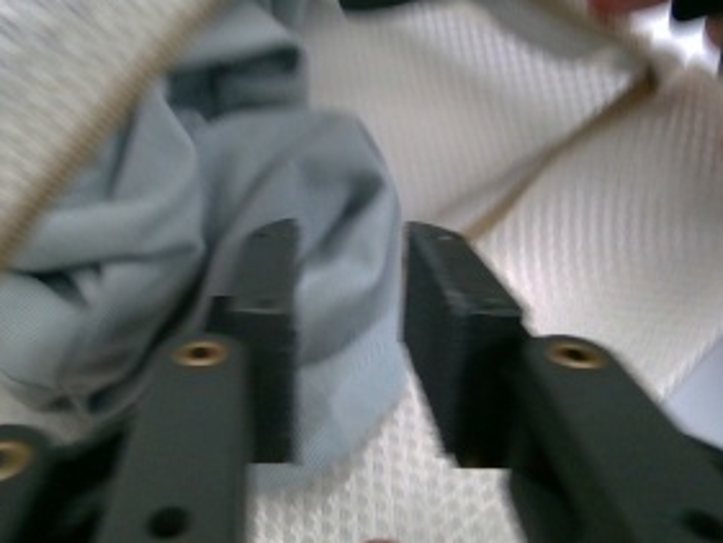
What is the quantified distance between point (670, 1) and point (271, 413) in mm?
111

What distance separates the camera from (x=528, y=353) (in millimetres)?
72

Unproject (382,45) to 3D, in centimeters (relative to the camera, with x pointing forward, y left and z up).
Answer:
(20.3, -0.7, 8.2)

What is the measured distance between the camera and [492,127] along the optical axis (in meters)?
0.197

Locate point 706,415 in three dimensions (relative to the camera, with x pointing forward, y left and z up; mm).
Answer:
(159, -90, -38)

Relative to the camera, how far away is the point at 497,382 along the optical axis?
76mm

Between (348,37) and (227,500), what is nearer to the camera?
(227,500)

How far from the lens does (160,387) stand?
62 millimetres

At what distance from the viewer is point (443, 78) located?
0.201m

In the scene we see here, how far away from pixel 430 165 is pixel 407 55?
46 mm

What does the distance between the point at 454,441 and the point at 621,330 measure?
10.9cm

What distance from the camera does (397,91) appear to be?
199 mm

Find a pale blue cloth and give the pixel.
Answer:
(253,196)

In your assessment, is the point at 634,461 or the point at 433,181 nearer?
the point at 634,461

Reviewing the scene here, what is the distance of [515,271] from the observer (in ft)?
0.556

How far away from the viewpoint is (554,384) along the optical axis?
0.216 ft

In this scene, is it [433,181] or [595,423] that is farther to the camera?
[433,181]

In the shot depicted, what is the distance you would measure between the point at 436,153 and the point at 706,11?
0.287 feet
